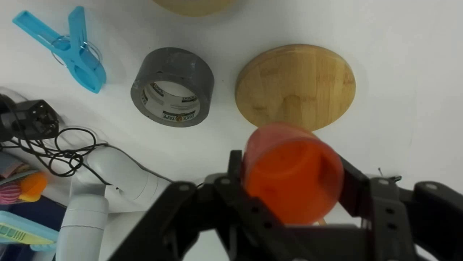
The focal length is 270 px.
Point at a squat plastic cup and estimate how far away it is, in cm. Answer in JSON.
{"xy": [293, 178], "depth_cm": 17.2}
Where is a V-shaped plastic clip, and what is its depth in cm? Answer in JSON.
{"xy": [81, 62], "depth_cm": 33.3}
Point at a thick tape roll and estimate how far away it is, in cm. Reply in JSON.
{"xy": [178, 65], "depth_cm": 30.4}
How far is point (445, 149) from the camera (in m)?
0.449
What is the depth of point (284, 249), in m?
0.075
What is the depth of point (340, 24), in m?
0.290
